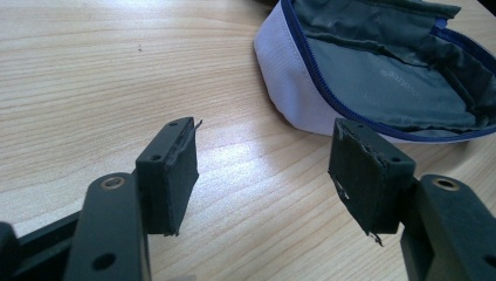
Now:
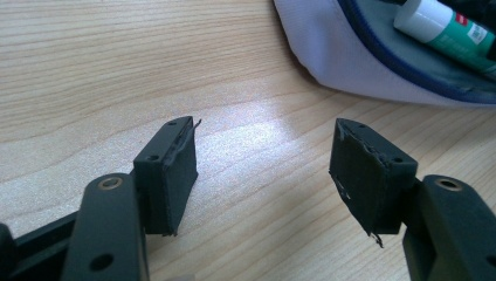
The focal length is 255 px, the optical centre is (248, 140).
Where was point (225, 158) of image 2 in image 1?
[211, 195]
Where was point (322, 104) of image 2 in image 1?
[297, 144]
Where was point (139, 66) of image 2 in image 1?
[140, 116]
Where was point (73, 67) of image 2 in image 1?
[85, 120]
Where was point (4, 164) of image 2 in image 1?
[28, 205]
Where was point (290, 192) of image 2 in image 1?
[267, 224]
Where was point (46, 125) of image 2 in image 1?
[62, 171]
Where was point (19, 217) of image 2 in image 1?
hidden
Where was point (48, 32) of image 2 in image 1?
[66, 90]
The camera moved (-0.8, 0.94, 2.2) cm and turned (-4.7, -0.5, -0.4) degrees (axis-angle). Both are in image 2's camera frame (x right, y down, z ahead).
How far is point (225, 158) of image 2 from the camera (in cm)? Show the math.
Match in image 1: (211, 195)
Lens distortion: small
Without the rotation = (211, 195) rotated by (4.7, 0.5, 0.4) degrees = (213, 173)
Shift in y = 173 − 158 = 15 px
Pixels from centre = 173 − 140 = 33 px
Depth = (focal length × move down − pixels from centre × move ahead) / shift = (255 × 0.94 − 33 × 2.2) / 15 = (239.7 − 72.6) / 15 = 167.1 / 15 = 11.1 cm
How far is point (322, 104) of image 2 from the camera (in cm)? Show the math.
Match in image 1: (297, 144)
Lens distortion: small
Without the rotation = (297, 144) rotated by (4.7, 0.5, 0.4) degrees = (299, 123)
Shift in x = 299 − 322 = -23 px
Pixels from centre = 299 − 248 = 51 px
Depth = (focal length × move right − pixels from centre × move ahead) / shift = (255 × (-0.8) − 51 × 2.2) / (-23) = (-204 − 112.2) / (-23) = -316.2 / (-23) = 13.7 cm
